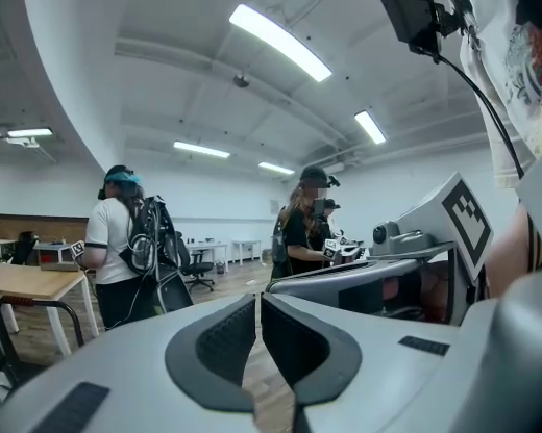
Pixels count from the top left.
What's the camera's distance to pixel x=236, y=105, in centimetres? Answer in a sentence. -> In this image, the depth of pixel x=236, y=105 is roughly 272.6 centimetres.
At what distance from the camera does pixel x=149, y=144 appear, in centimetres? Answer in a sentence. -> The camera sees pixel x=149, y=144 at a depth of 321.8 centimetres.
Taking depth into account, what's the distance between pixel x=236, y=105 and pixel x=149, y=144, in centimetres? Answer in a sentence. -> The vector from pixel x=236, y=105 to pixel x=149, y=144 has a length of 253.5 centimetres.
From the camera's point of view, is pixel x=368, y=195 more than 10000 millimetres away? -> No.
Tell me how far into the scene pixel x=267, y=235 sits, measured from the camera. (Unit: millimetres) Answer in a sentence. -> The distance from the camera to pixel x=267, y=235 is 5993 millimetres.
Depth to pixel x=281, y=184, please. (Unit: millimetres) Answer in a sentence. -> In this image, the depth of pixel x=281, y=184 is roughly 6524 millimetres.
